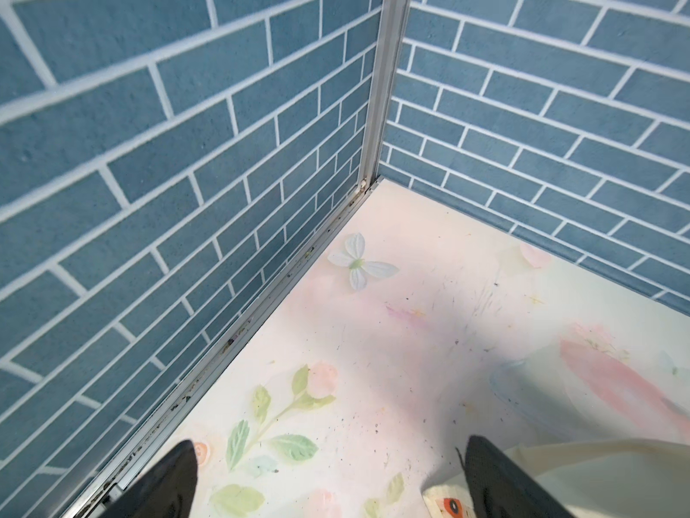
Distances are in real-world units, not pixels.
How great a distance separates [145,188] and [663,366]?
672mm

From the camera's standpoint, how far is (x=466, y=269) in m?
0.498

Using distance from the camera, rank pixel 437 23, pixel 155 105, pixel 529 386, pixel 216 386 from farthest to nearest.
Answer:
pixel 437 23 → pixel 529 386 → pixel 216 386 → pixel 155 105

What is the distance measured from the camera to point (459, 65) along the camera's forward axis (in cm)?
48.4

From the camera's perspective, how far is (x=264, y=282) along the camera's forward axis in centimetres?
48.5

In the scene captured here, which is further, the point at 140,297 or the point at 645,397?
the point at 645,397

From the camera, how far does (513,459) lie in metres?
0.275

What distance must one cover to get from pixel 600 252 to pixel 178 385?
708mm

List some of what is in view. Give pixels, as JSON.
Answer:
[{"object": "grocery bag", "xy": [622, 471]}]

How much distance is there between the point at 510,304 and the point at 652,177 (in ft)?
0.804

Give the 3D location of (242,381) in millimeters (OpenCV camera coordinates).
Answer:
(-134, 149, 359)

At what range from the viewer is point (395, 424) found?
34.6 cm

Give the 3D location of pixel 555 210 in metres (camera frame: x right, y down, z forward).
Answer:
(0.362, -0.074, 0.529)

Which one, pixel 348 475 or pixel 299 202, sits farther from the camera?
pixel 299 202

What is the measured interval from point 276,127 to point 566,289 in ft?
1.652

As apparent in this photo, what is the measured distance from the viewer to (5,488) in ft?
0.718

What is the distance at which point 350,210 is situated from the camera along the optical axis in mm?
569

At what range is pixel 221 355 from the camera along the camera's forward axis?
39.2cm
